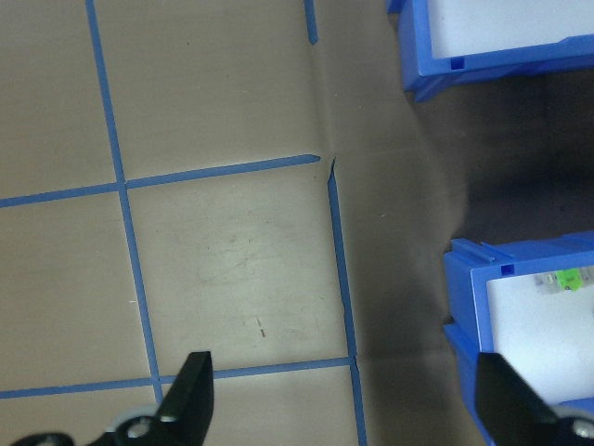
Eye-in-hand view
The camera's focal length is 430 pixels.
The surface at (45,59) is at a depth of 18.9 in.
Comparing how far the surface at (328,405) and the button box seen at (520,307) are from the camera, the nearer is the button box seen at (520,307).
The surface at (250,97) is at a depth of 18.5 in.
The distance between the lens and the surface at (310,67) is 18.2 in.
The range from the camera to the surface at (106,198) is 19.4 in.
